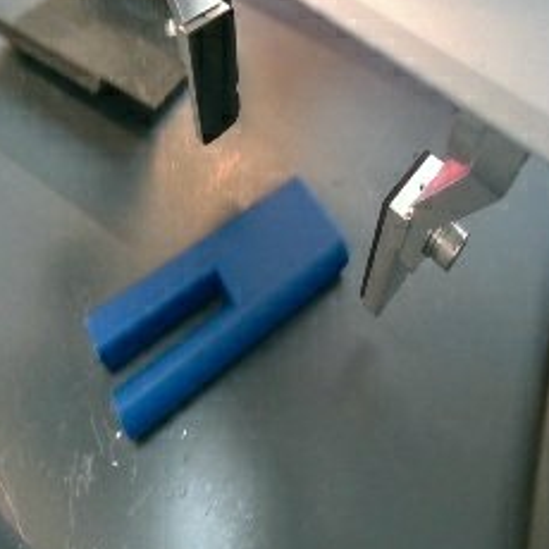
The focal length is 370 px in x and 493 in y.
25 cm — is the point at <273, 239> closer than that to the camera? yes
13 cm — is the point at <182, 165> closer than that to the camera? no
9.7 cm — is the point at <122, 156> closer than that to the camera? no
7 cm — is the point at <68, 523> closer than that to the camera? no
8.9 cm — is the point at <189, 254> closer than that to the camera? no
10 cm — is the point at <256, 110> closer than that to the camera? no
